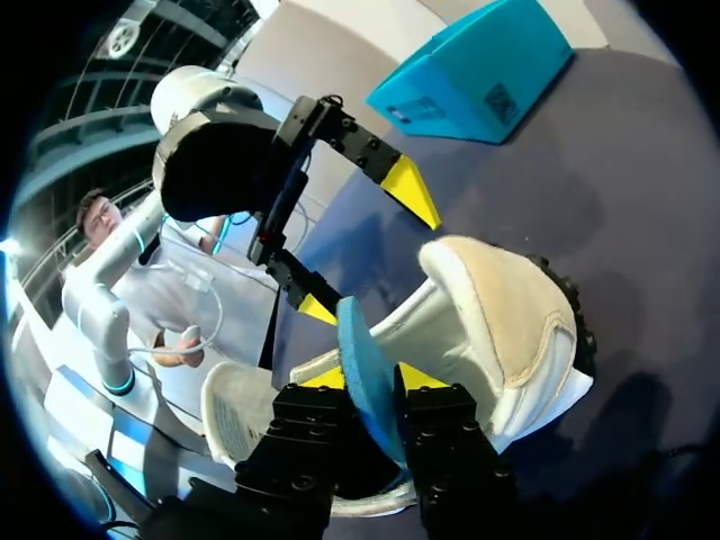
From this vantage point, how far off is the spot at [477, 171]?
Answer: around 10.0 in
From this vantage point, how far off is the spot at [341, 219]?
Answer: around 23.6 in
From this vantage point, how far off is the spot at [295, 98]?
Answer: around 50.3 in
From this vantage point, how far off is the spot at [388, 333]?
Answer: around 5.1 in
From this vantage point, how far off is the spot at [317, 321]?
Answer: around 16.7 in
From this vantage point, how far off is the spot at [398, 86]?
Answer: around 10.7 in
